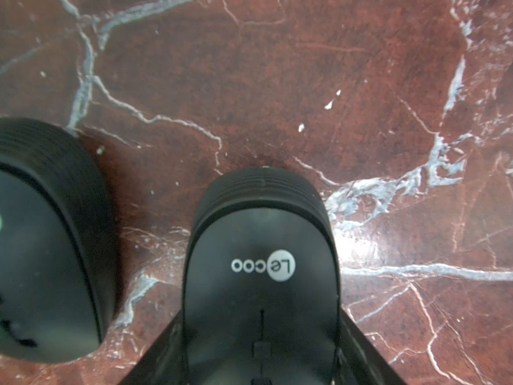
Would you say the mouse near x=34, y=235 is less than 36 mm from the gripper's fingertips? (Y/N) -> N.
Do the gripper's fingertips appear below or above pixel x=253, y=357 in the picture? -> Above.
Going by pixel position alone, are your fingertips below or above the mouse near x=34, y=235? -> Below.
